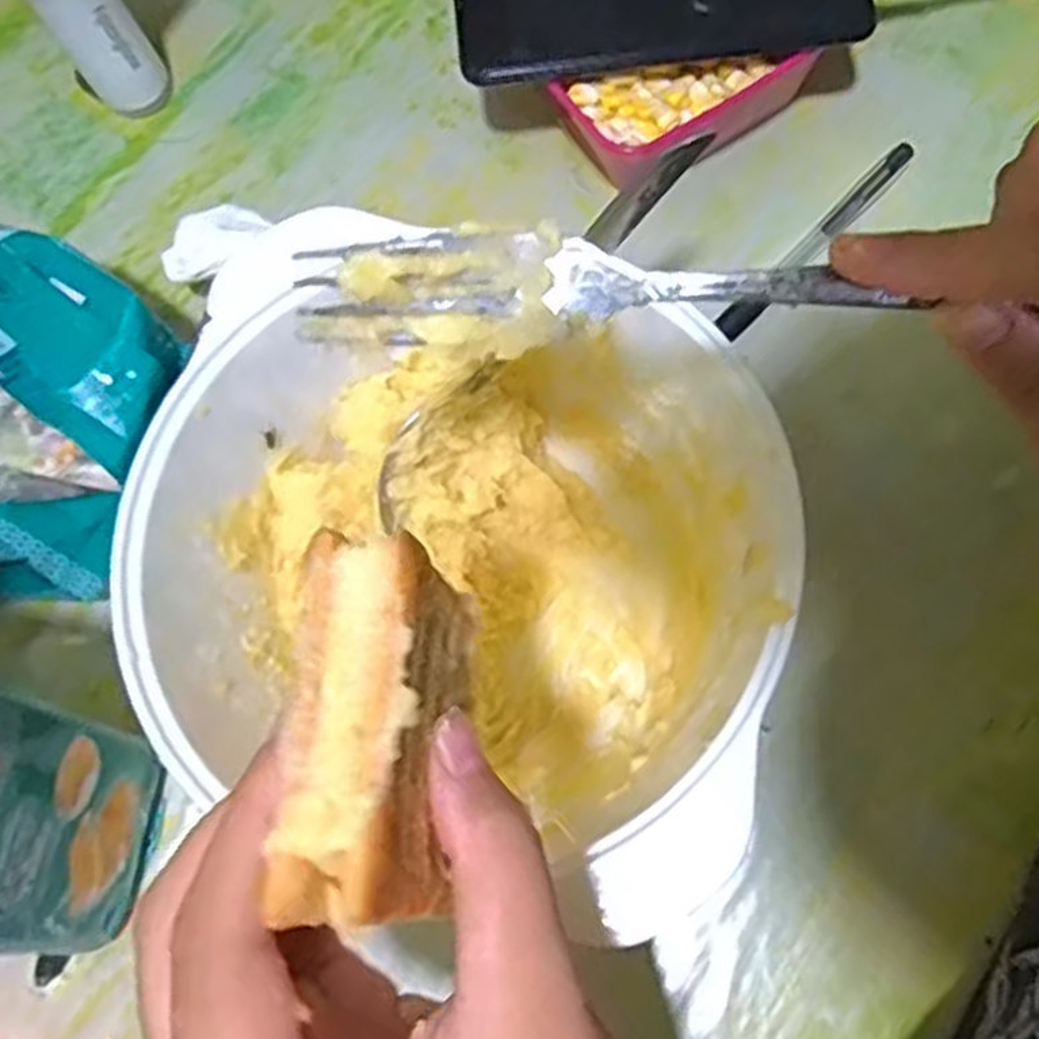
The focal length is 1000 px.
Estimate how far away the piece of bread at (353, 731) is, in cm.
18.3
